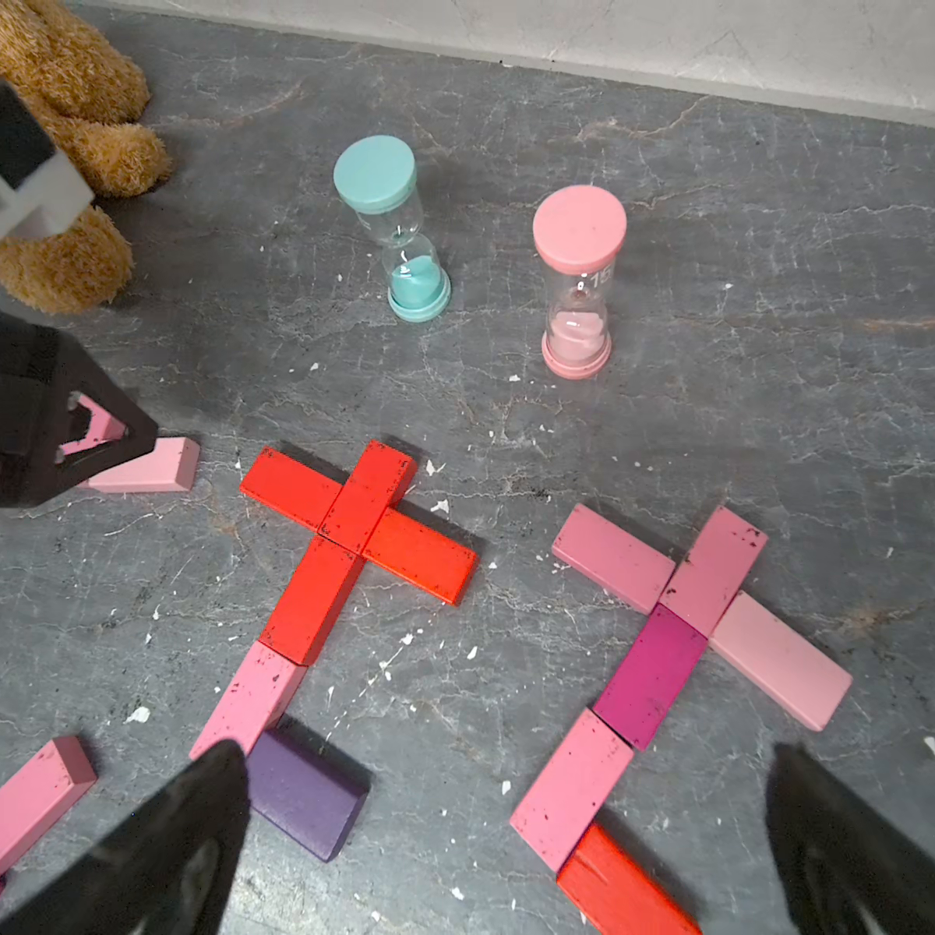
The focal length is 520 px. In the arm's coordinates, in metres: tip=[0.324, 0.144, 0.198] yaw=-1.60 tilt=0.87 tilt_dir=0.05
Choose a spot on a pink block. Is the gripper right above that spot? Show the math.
Pink block: pixel (585, 767)
Going straight down, the gripper lands at: (551, 730)
Gap right in the picture ≈ 0.015 m
Gap up in the picture ≈ -0.015 m
Picture right, in the arm's axes = (cos(yaw), sin(yaw)) = (cos(-1.60), sin(-1.60)) = (-0.029, -1.000)
Picture up, in the arm's axes = (-sin(yaw), cos(yaw)) = (1.000, -0.029)
Move = gap right · picture right + gap up · picture up = 0.015 · (-0.029, -1.000) + (-0.015) · (1.000, -0.029) = (-0.015, -0.015) m
Goal = tip + move = (0.324, 0.144) + (-0.015, -0.015) = (0.309, 0.129) m
Length of the move = √((-0.015)² + (-0.015)²) = 0.021 m
Lined up (within 0.02 m)? 0.021 ≥ 0.02, so no
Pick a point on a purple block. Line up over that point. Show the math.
Purple block: pixel (653, 673)
Going straight down, the gripper lands at: (551, 730)
Gap right in the picture ≈ 0.050 m
Gap up in the picture ≈ 0.024 m
Picture right, in the arm's axes = (cos(yaw), sin(yaw)) = (cos(-1.60), sin(-1.60)) = (-0.029, -1.000)
Picture up, in the arm's axes = (-sin(yaw), cos(yaw)) = (1.000, -0.029)
Move = gap right · picture right + gap up · picture up = 0.050 · (-0.029, -1.000) + 0.024 · (1.000, -0.029) = (0.023, -0.051) m
Goal = tip + move = (0.324, 0.144) + (0.023, -0.051) = (0.347, 0.093) m
Length of the move = √(0.023² + (-0.051)²) = 0.056 m
Lined up to begin with (within 0.02 m)? 0.056 ≥ 0.02, so no
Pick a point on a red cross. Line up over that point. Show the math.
Red cross: pixel (351, 514)
Going straight down, the gripper lands at: (551, 730)
Gap right in the picture ≈ -0.111 m
Gap up in the picture ≈ 0.104 m
Picture right, in the arm's axes = (cos(yaw), sin(yaw)) = (cos(-1.60), sin(-1.60)) = (-0.029, -1.000)
Picture up, in the arm's axes = (-sin(yaw), cos(yaw)) = (1.000, -0.029)
Move = gap right · picture right + gap up · picture up = -0.111 · (-0.029, -1.000) + 0.104 · (1.000, -0.029) = (0.107, 0.108) m
Goal = tip + move = (0.324, 0.144) + (0.107, 0.108) = (0.431, 0.252) m
Length of the move = √(0.107² + 0.108²) = 0.152 m
Lined up to begin with (within 0.02 m)? 0.152 ≥ 0.02, so no
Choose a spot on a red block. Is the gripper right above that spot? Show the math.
Red block: pixel (612, 890)
Going straight down, the gripper lands at: (551, 730)
Gap right in the picture ≈ 0.026 m
Gap up in the picture ≈ -0.059 m
Picture right, in the arm's axes = (cos(yaw), sin(yaw)) = (cos(-1.60), sin(-1.60)) = (-0.029, -1.000)
Picture up, in the arm's axes = (-sin(yaw), cos(yaw)) = (1.000, -0.029)
Move = gap right · picture right + gap up · picture up = 0.026 · (-0.029, -1.000) + (-0.059) · (1.000, -0.029) = (-0.060, -0.024) m
Goal = tip + move = (0.324, 0.144) + (-0.060, -0.024) = (0.264, 0.120) m
Length of the move = √((-0.060)² + (-0.024)²) = 0.065 m
Lined up (within 0.02 m)? 0.065 ≥ 0.02, so no
